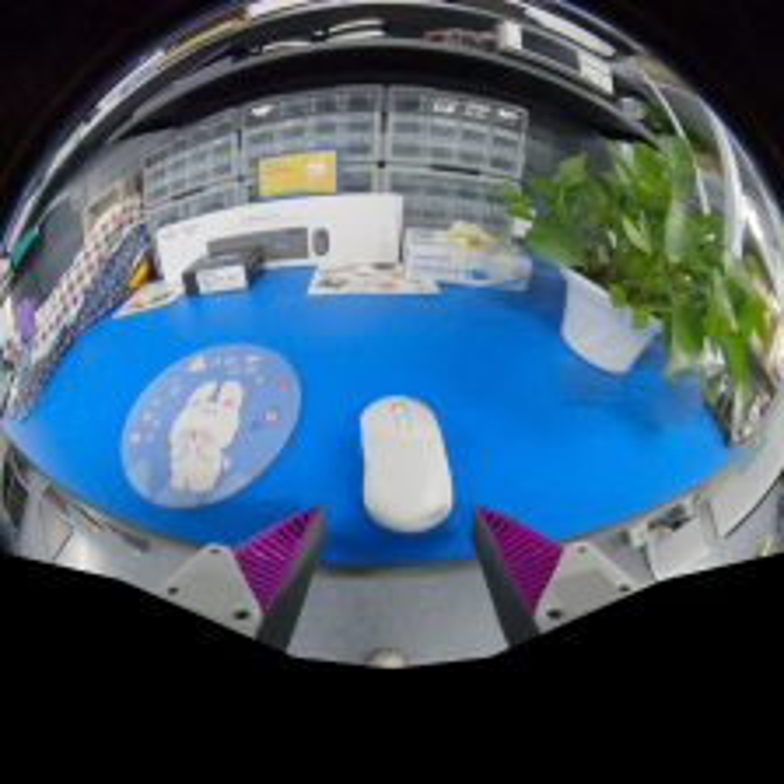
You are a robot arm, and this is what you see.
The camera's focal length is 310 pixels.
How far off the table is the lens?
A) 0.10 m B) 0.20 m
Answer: B)
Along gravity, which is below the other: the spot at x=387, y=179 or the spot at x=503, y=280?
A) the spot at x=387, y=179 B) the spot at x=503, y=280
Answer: B)
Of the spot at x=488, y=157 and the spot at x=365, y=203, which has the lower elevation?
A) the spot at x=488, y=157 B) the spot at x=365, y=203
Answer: B)
